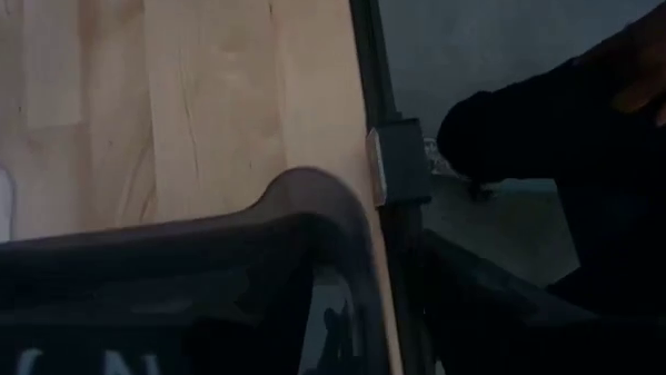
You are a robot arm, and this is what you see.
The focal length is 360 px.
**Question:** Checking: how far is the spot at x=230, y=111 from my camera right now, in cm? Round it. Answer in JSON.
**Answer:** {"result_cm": 26}

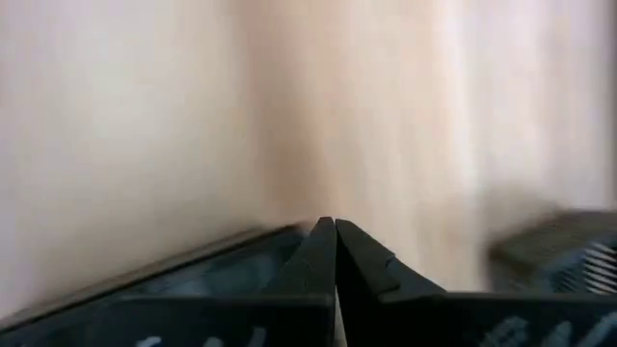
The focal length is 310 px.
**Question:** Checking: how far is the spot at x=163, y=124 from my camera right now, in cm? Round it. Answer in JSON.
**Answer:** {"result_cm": 16}

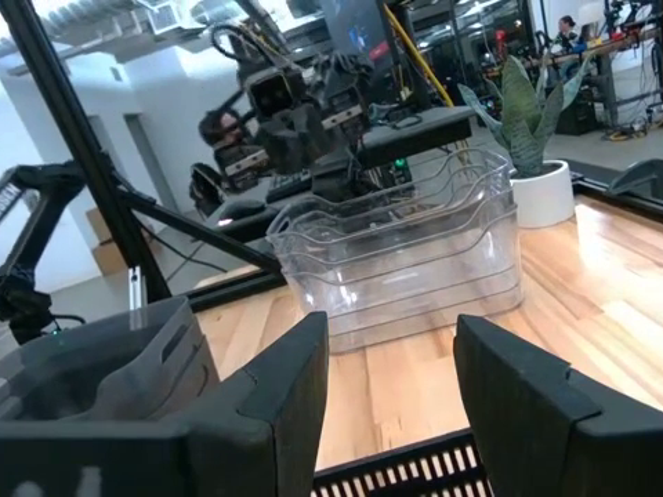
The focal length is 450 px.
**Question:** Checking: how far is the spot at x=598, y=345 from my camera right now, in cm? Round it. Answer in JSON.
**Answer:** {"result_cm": 36}

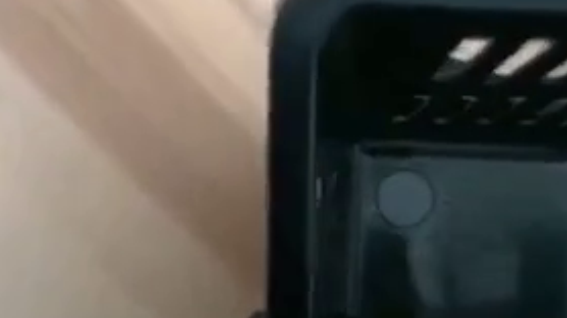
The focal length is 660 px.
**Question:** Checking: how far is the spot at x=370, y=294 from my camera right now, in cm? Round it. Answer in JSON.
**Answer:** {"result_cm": 14}

